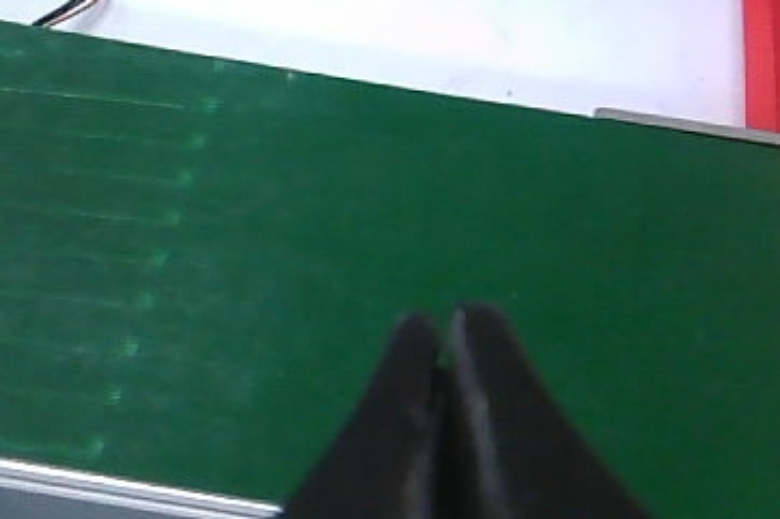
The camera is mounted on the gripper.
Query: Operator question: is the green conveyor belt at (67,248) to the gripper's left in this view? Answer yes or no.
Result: Yes.
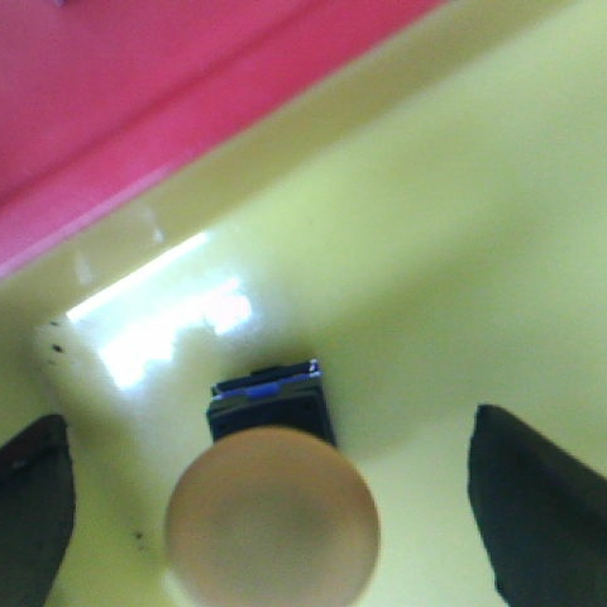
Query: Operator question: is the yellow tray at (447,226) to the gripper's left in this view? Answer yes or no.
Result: No.
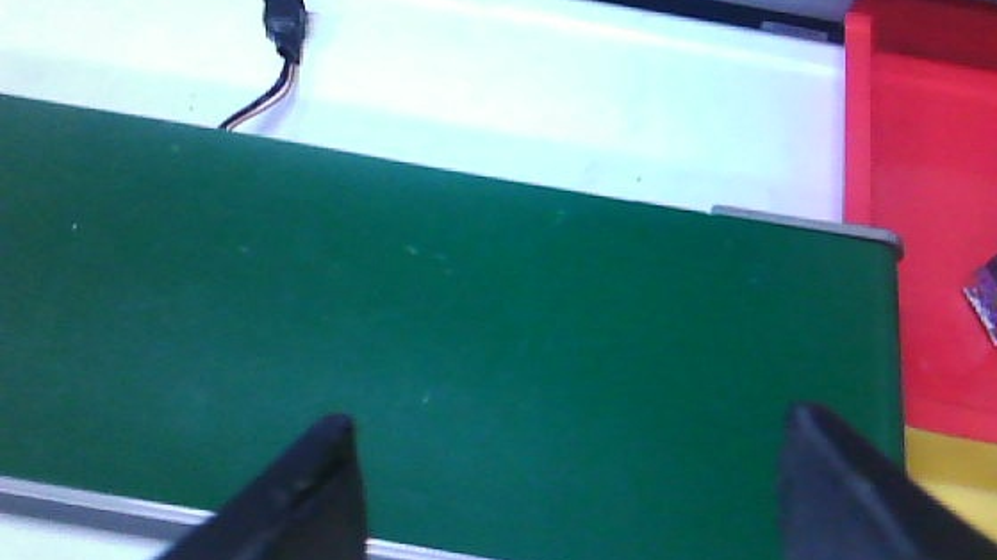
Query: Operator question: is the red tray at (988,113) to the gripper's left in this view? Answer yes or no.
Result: No.
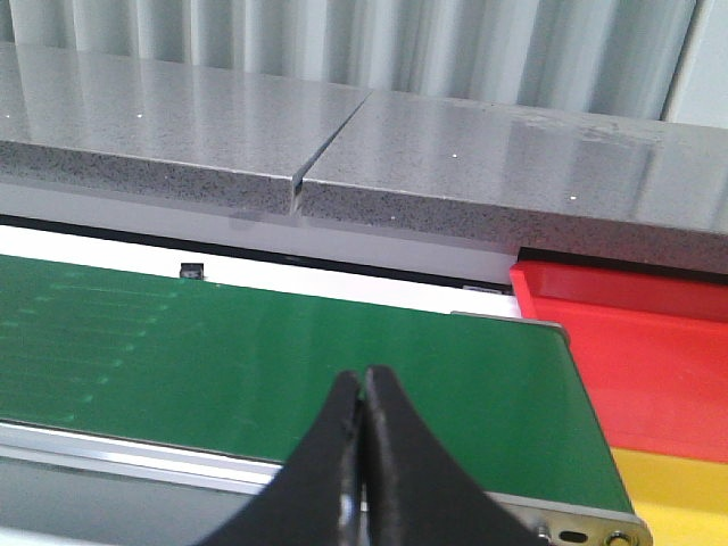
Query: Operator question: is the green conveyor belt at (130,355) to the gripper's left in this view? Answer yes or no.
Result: Yes.
